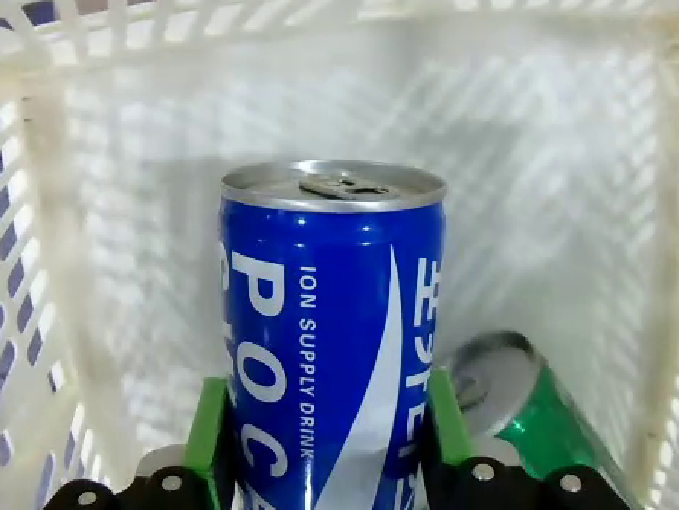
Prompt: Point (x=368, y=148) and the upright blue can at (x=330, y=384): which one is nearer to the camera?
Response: the upright blue can at (x=330, y=384)

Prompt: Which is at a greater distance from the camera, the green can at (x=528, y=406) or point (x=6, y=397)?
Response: the green can at (x=528, y=406)

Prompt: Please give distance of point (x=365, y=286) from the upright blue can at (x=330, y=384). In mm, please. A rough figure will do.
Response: 22 millimetres

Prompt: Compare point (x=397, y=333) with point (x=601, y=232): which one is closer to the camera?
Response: point (x=397, y=333)

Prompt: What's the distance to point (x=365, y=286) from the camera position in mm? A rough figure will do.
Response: 106 millimetres

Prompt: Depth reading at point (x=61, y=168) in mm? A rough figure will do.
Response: 171 millimetres

